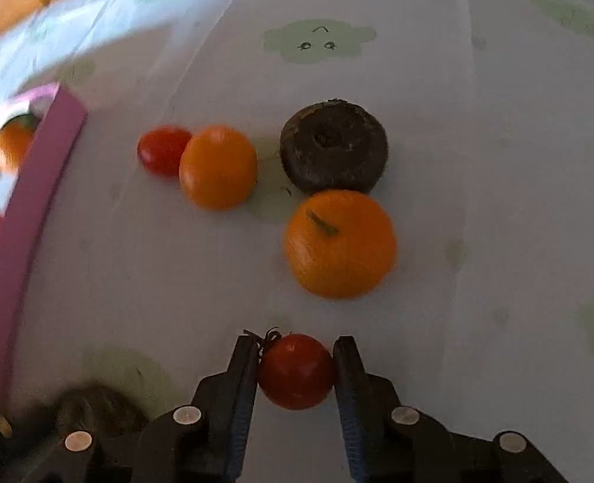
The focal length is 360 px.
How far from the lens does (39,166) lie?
17.8 centimetres

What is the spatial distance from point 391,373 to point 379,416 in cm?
4.9

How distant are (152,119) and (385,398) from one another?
19.3 cm

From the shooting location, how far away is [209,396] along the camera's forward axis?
0.088m

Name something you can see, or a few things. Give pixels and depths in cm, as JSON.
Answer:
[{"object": "small red tomato", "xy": [297, 372], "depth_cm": 10.6}]

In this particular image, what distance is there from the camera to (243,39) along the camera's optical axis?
0.676ft

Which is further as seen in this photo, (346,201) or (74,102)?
(74,102)

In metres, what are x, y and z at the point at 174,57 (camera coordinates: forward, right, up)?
(0.214, -0.083, 0.126)

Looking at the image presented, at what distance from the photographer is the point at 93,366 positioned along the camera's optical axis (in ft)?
0.490

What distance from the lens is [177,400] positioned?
13.7cm

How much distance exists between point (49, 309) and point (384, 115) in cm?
20.7

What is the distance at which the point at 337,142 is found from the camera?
5.48 inches

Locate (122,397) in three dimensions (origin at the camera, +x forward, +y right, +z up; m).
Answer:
(0.134, -0.076, -0.068)

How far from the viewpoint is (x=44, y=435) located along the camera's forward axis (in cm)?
11.9

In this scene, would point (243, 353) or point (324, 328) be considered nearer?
point (243, 353)

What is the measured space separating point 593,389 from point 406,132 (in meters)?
0.144

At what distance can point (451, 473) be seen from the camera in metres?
0.057

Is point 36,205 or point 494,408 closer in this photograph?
point 494,408
